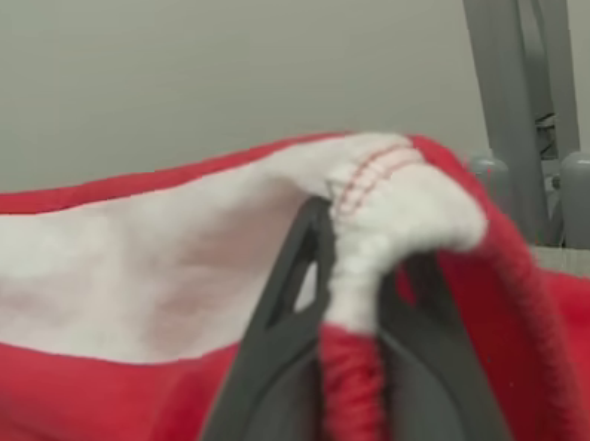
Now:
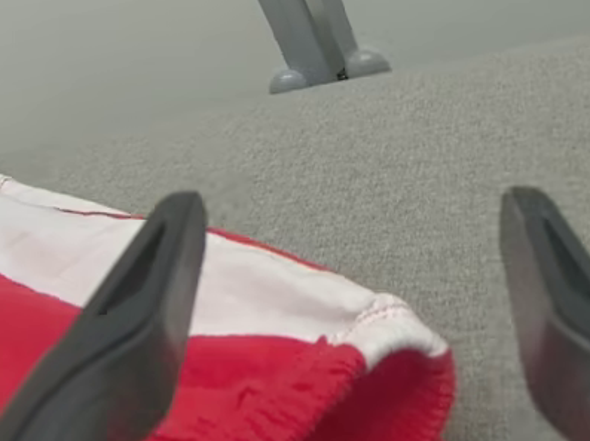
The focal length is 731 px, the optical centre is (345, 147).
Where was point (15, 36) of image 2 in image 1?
[198, 53]
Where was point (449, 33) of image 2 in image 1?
out of view
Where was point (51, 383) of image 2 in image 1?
on the gripper
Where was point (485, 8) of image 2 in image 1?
out of view
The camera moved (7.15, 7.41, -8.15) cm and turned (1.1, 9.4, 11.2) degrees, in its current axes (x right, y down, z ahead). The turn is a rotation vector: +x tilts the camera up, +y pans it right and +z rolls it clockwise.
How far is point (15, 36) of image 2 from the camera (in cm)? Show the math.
Same point in image 1: (198, 53)
Lens distortion: small
Without the rotation = (198, 53) rotated by (-1.1, -9.4, -11.2) degrees = (54, 107)
Disparity in y = 107 − 36 = 71 px
Pixels from centre = 107 − 147 = -40 px
Depth = (focal length × move down − pixels from centre × move ahead) / disparity = (731 × 7.41 − (-40) × (-8.15)) / 71 = (5416.71 − 326) / 71 = 5090.71 / 71 = 71.7 cm
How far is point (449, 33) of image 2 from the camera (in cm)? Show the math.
Same point in image 1: out of view, so can't triangulate
Depth ≈ 63.7 cm
